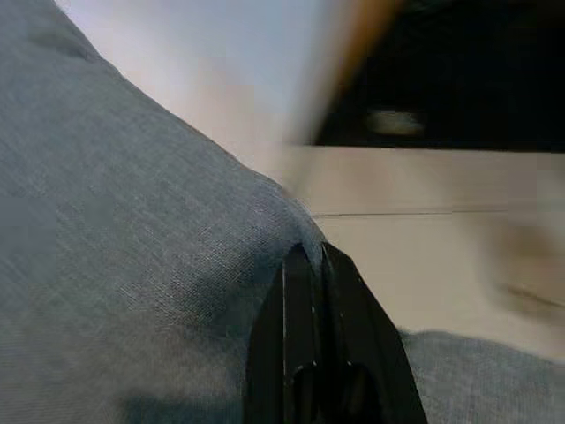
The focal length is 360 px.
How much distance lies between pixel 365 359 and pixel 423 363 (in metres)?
0.04

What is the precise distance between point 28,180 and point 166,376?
82 millimetres

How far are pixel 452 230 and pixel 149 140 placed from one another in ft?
2.81

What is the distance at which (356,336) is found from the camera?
0.07 m

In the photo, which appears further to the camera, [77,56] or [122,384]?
[77,56]

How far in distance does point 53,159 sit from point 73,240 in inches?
1.37

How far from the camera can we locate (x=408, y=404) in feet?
0.21

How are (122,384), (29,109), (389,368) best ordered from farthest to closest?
(29,109), (122,384), (389,368)

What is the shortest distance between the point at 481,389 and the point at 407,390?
41 mm

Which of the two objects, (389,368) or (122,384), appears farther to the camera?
(122,384)

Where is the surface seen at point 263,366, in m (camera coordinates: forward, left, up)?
(0.068, 0.004, -0.030)

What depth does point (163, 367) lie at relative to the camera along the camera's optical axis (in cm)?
9.8

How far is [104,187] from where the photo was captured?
11.6 centimetres

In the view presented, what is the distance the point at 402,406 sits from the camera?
2.48 inches

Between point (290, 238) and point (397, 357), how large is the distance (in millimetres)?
47

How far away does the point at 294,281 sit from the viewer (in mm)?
86

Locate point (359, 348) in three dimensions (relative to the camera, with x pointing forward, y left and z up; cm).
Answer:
(7.1, -1.5, -2.8)

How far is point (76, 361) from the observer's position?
9.9 cm

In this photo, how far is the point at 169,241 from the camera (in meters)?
0.11

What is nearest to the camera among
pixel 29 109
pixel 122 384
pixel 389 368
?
pixel 389 368

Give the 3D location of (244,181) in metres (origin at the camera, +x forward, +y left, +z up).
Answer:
(0.117, 0.013, 0.009)

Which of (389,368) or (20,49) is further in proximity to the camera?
(20,49)

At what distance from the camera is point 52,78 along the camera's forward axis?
0.489ft
